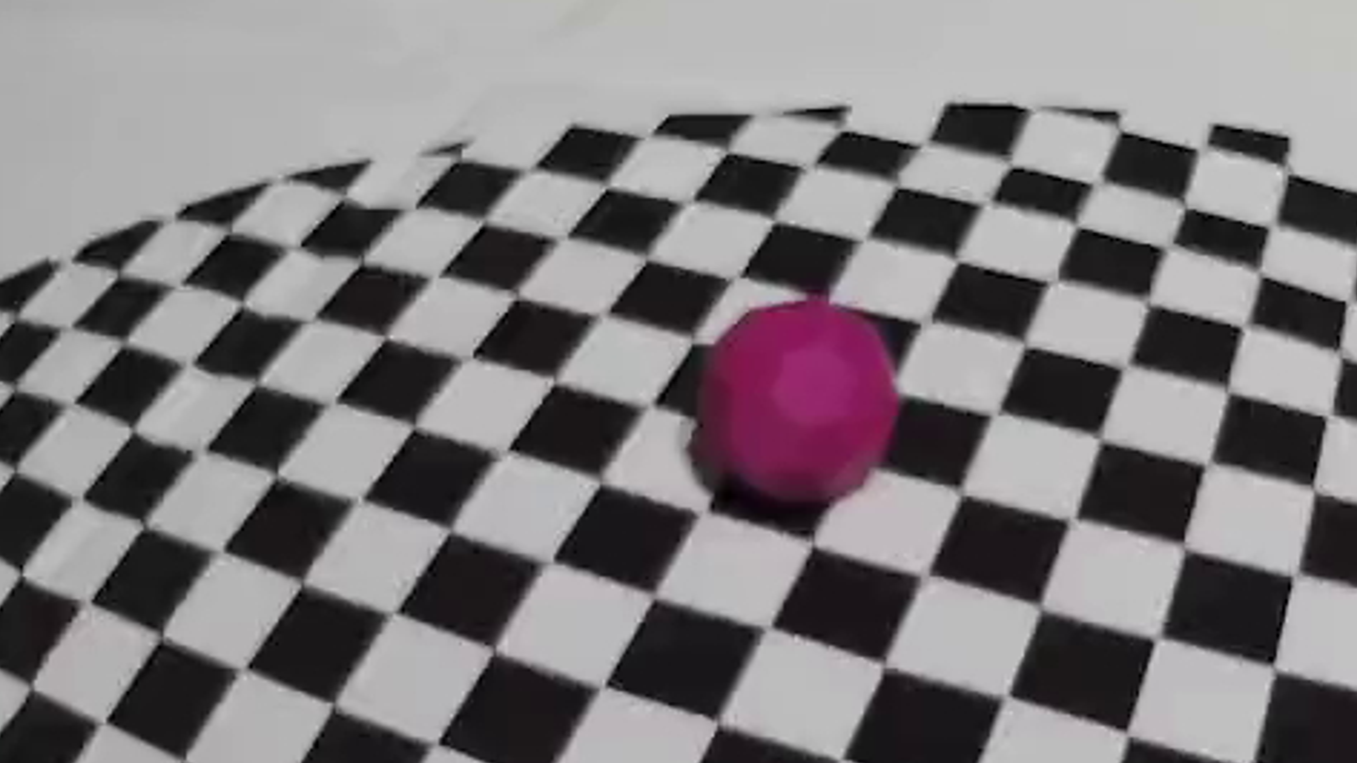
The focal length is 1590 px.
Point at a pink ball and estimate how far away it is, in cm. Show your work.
Location: (796, 411)
Edge pixels: (797, 302), (797, 500)
Apparent size = 500 − 302 = 198 px
True size ≈ 3.3 cm
Distance from the camera = focal length × true size / apparent size = 1590 × 3.3 / 198 = 26.5 cm
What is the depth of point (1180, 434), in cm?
28.3
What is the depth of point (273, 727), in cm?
24.1
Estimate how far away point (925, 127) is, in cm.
34.6
